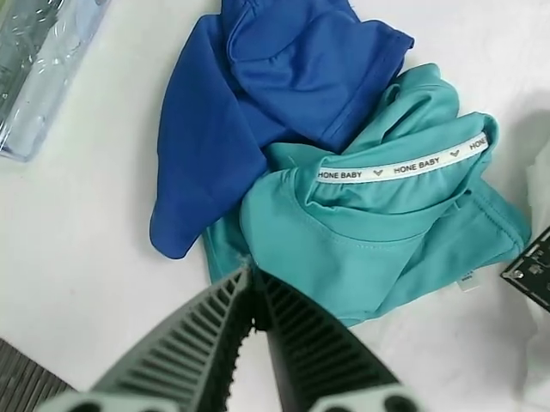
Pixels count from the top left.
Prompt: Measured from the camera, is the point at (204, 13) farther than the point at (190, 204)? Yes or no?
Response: Yes

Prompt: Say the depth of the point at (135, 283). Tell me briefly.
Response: The camera is 33.3 centimetres from the point at (135, 283).

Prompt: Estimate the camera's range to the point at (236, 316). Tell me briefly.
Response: The camera is 10.7 centimetres from the point at (236, 316).

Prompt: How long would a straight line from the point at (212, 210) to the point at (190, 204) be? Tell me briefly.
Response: About 1.7 centimetres.

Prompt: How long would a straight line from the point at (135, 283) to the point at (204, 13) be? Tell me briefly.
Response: Close to 24.3 centimetres.

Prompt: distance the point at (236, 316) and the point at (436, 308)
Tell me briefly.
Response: About 22.0 centimetres, straight-line.

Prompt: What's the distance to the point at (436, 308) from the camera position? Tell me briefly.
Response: About 28.2 centimetres.

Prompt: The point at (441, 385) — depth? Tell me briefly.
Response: The camera is 27.7 centimetres from the point at (441, 385).

